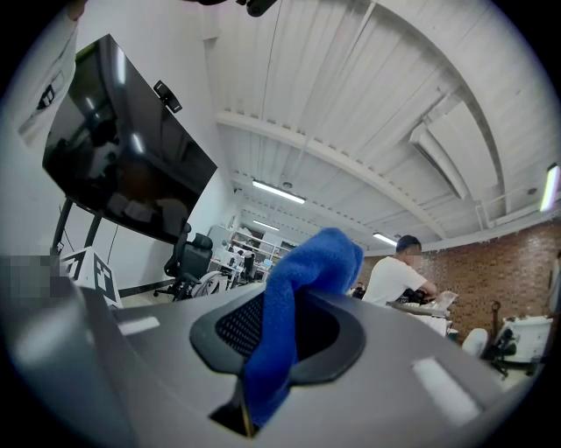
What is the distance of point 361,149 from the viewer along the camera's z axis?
63.77 inches

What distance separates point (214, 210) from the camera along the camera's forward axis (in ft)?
10.02

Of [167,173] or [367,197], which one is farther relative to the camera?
[367,197]

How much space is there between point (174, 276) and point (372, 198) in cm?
384.3

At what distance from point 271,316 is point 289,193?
2673 mm

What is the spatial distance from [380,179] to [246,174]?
2.98m

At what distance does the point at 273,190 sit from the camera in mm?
2706

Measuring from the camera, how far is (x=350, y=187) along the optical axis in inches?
97.23

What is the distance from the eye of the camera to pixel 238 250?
4.31 metres

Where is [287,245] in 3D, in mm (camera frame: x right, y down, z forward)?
(194, 905, 4640)

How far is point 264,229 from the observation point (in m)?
4.67

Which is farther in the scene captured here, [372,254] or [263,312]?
[372,254]

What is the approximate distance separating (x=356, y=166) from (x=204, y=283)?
2553mm

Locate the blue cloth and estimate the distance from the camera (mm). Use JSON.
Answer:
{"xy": [306, 270], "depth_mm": 82}

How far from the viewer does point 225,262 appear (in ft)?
8.11

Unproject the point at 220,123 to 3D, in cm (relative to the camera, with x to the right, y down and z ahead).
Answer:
(-106.2, -167.7, 187.5)

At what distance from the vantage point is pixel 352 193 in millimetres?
2605

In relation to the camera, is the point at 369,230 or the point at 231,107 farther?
the point at 369,230
